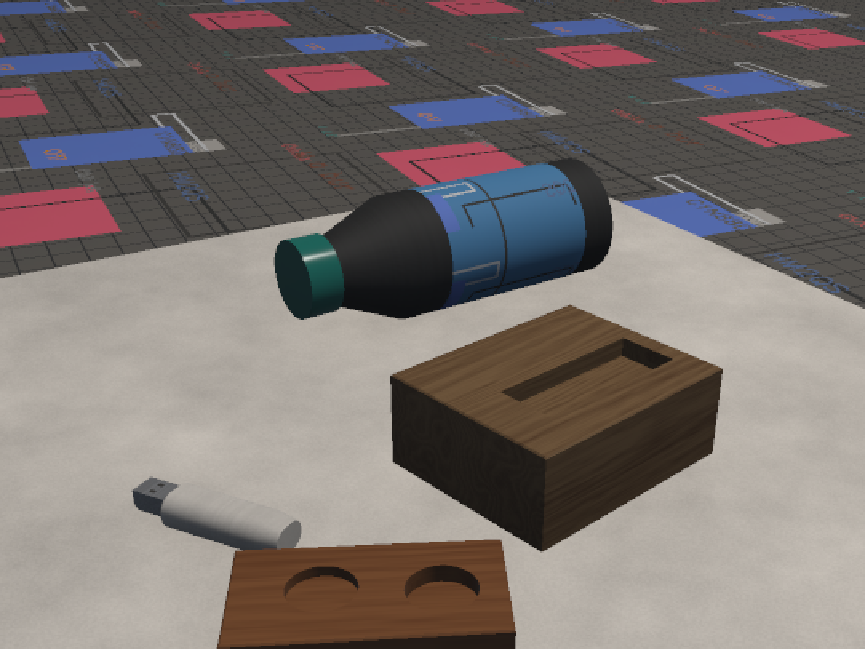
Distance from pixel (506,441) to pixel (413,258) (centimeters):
13.2
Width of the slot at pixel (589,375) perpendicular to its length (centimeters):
2.1
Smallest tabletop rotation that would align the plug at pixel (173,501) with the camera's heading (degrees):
62
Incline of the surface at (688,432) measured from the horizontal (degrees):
90
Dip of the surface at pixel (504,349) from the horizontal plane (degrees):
0
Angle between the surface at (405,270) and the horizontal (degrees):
82
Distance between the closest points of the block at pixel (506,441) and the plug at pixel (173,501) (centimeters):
4.6
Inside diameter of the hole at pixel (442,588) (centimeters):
1.8
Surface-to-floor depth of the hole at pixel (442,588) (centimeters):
0.5
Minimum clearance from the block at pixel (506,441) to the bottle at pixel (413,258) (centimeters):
6.0
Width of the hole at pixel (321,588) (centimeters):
1.8
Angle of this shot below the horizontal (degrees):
25
